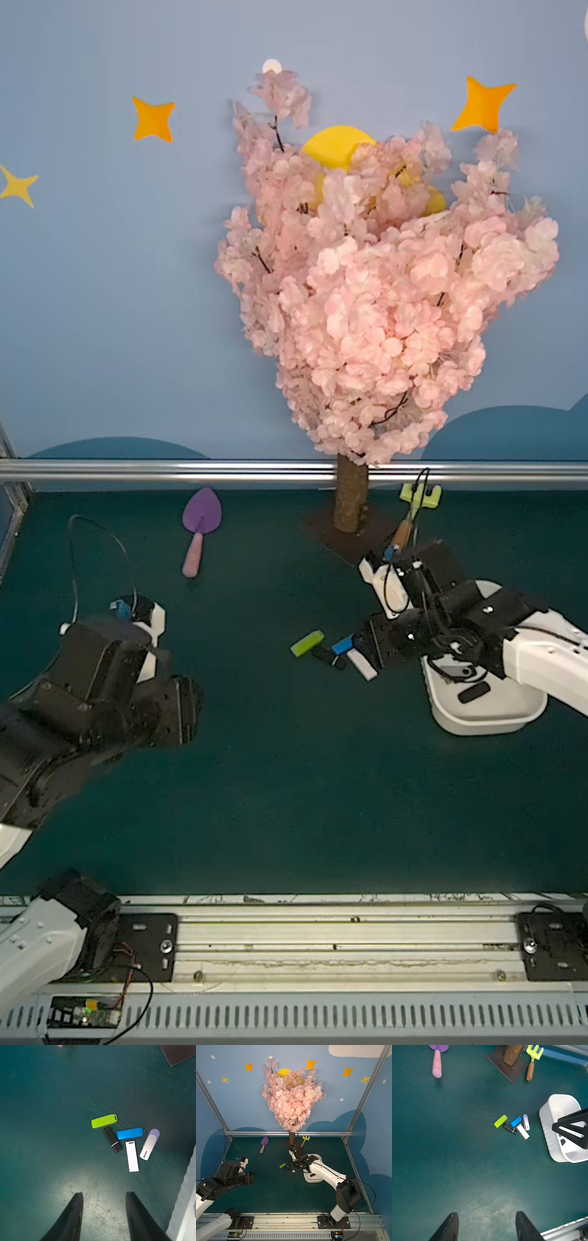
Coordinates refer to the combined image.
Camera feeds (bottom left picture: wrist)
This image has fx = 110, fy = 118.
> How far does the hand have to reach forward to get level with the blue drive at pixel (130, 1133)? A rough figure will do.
That'd be 15 centimetres.
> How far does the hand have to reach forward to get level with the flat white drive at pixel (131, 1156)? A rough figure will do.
That'd be 13 centimetres.
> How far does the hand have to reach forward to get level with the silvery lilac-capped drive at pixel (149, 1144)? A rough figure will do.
That'd be 13 centimetres.
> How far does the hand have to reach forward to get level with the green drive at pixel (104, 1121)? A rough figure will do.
That'd be 17 centimetres.
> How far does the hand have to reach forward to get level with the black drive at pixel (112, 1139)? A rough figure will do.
That'd be 15 centimetres.
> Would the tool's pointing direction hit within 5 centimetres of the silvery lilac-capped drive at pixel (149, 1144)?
no
